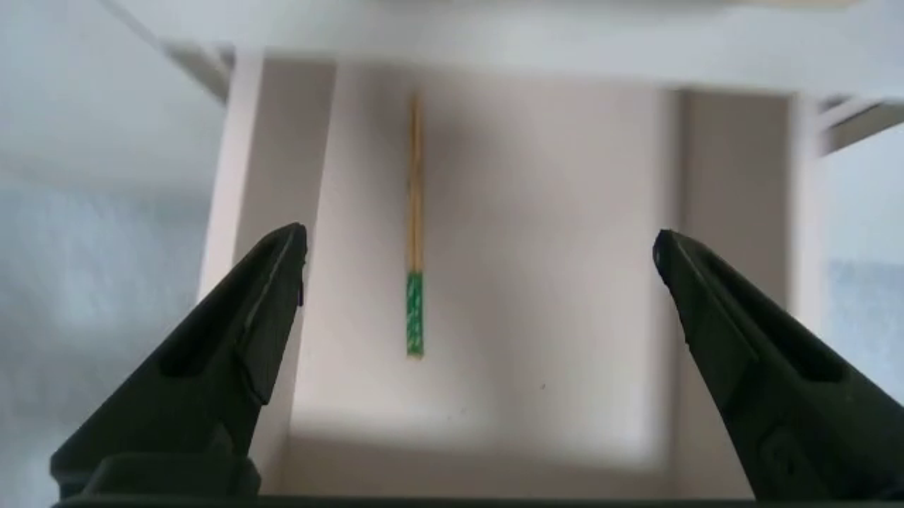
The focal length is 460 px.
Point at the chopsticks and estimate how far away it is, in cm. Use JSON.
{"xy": [414, 225], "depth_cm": 43.0}
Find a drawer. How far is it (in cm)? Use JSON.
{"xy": [567, 282], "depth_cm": 42.0}
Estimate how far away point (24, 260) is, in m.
0.80
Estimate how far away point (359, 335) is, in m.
0.42
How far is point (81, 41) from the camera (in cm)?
24.7
